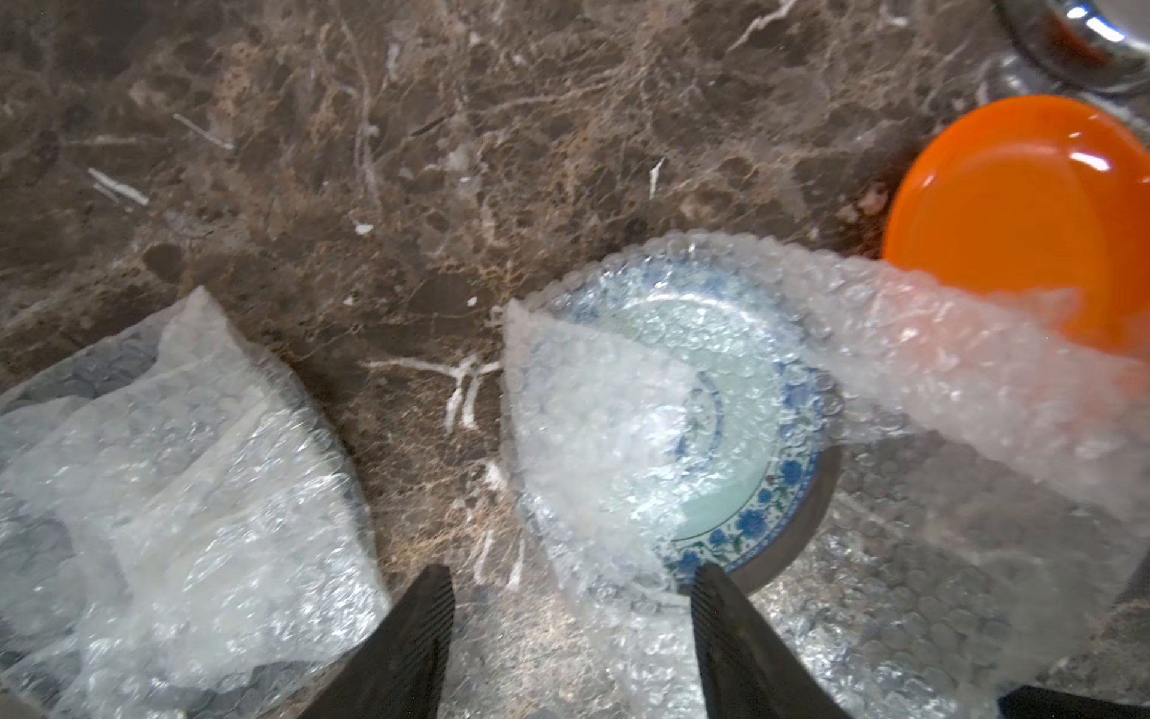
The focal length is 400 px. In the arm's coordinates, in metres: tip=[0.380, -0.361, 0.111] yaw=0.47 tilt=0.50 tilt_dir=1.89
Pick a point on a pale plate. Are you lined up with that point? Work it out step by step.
Pale plate: at (746, 498)
Spot straight below the gripper: (555, 493)
Gap right in the picture ~ 0.091 m
Gap up in the picture ~ -0.009 m
Picture right, in the arm's axes = (cos(yaw), sin(yaw)) = (cos(0.47), sin(0.47)) = (0.892, 0.453)
Picture up, in the arm's axes = (-sin(yaw), cos(yaw)) = (-0.453, 0.892)
Move = gap right * picture right + gap up * picture up = 0.091 * (0.892, 0.453) + (-0.009) * (-0.453, 0.892) = (0.085, 0.033) m
New position = tip + move = (0.380, -0.361) + (0.085, 0.033) = (0.465, -0.328) m
Length of the move = sqrt(0.085**2 + 0.033**2) = 0.091 m
Lined up (within 0.02 m)? 0.091 >= 0.02, so no
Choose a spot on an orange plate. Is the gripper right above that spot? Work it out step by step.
Orange plate: at (1020, 211)
Spot straight below the gripper: (555, 493)
Gap right in the picture ~ 0.231 m
Gap up in the picture ~ 0.122 m
Picture right, in the arm's axes = (cos(yaw), sin(yaw)) = (cos(0.47), sin(0.47)) = (0.892, 0.453)
Picture up, in the arm's axes = (-sin(yaw), cos(yaw)) = (-0.453, 0.892)
Move = gap right * picture right + gap up * picture up = 0.231 * (0.892, 0.453) + 0.122 * (-0.453, 0.892) = (0.151, 0.213) m
New position = tip + move = (0.380, -0.361) + (0.151, 0.213) = (0.531, -0.148) m
Length of the move = sqrt(0.151**2 + 0.213**2) = 0.261 m
Lined up (within 0.02 m)? 0.261 >= 0.02, so no
